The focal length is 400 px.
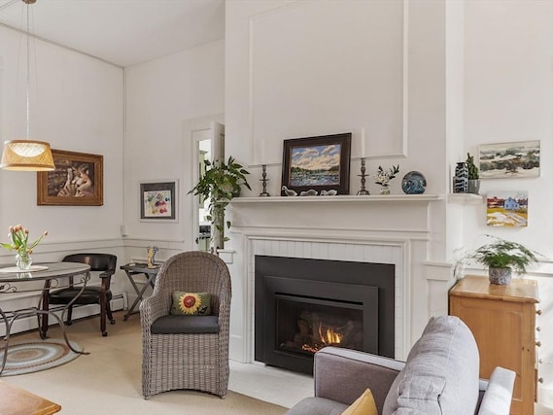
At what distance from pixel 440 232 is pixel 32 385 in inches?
127

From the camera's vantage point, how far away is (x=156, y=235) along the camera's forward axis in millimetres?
5155

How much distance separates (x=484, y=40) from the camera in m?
3.38

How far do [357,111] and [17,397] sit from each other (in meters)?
2.75

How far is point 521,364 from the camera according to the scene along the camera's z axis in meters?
2.52

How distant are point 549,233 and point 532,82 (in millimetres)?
1185

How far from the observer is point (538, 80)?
126 inches

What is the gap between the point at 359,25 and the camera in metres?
3.12

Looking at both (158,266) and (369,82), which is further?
(158,266)

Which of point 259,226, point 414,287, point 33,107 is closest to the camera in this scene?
point 414,287

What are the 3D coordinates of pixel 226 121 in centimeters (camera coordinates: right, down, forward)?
(-46, -80, 373)

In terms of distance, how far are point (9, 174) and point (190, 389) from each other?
3.11m

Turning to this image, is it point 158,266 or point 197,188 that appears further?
point 158,266

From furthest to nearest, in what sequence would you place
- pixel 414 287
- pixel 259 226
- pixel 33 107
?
pixel 33 107, pixel 259 226, pixel 414 287

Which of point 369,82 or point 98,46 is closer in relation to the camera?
point 369,82

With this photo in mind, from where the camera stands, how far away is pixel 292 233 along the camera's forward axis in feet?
11.0

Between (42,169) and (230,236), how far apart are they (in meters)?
1.76

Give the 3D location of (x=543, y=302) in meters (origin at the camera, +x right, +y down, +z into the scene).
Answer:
(2.07, 0.74, 3.20)

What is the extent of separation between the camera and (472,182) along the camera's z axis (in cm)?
306

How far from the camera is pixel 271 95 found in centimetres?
351

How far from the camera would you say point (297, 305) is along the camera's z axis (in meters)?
3.40

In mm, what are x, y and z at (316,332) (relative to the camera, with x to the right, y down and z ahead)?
(331, 1048, 3387)

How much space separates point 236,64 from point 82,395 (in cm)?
298
